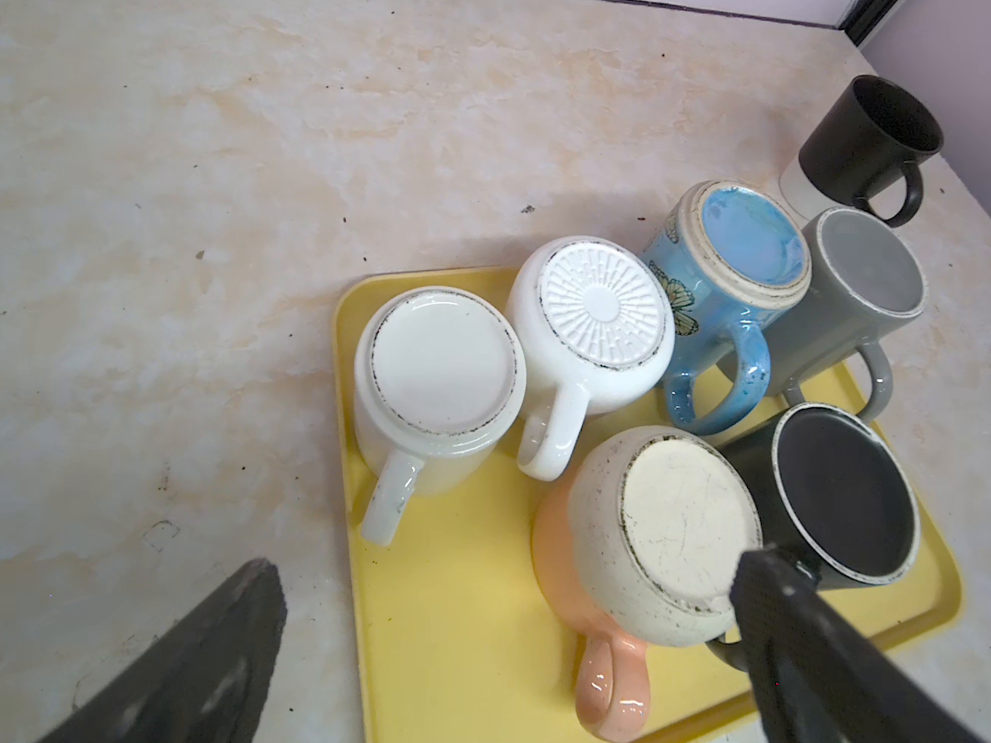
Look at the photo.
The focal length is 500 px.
Would the grey mug at pixel 871,272 have to shift to the right or to the left to be centred horizontally in the shot?
Answer:
left
To avoid a collision with the peach mug at pixel 683,528, should the gripper sidestep left or right?
Answer:
left
Judging by the image, which way, down or up, should the grey mug at pixel 871,272 go to reach the peach mug at pixel 683,528?
Answer:
down
Moving forward 4 cm, would the gripper's fingertips go farther than the peach mug at pixel 683,528? True or false?
Answer:
false
